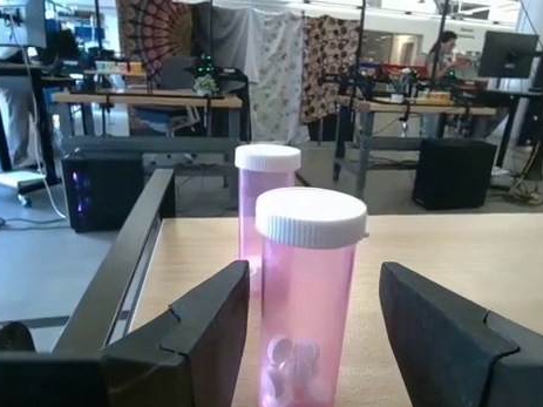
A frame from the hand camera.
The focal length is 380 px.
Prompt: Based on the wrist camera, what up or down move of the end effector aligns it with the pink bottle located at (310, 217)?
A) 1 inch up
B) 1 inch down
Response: A)

